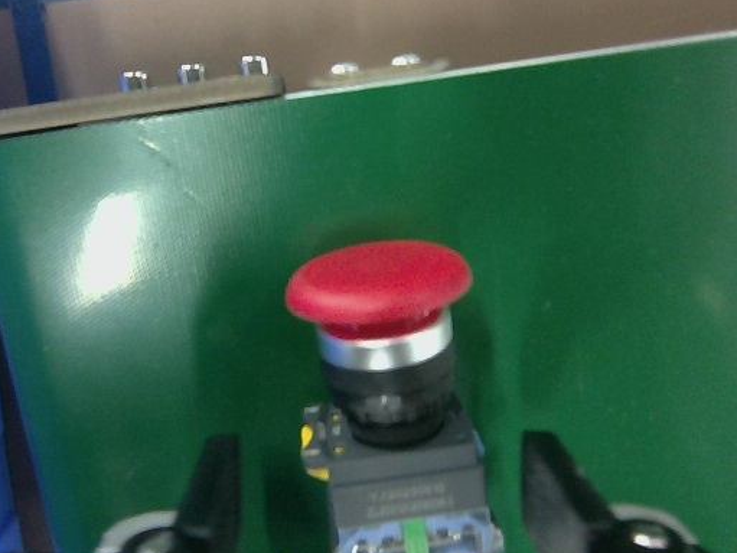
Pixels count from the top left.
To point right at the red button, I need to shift 0.1 cm right and 4.7 cm up.
